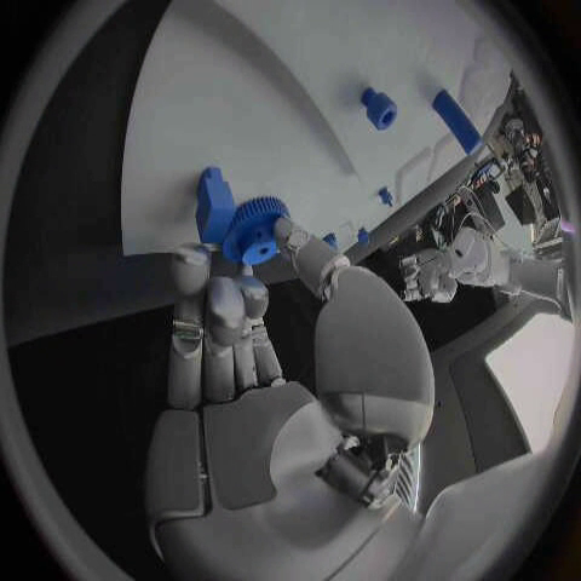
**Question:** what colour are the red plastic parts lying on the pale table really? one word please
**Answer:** blue

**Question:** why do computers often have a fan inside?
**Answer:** the fan moves air over the hot parts so they don't overheat.

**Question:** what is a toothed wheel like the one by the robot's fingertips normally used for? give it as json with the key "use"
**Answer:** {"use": "passing turning motion between machine parts"}

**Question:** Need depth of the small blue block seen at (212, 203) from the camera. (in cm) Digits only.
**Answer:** 6.2

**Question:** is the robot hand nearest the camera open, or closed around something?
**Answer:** it's partly closed, with its thumb and fingers around a blue toothed part.

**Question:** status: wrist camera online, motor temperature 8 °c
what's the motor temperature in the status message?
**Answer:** the motor temperature is 8 °c.

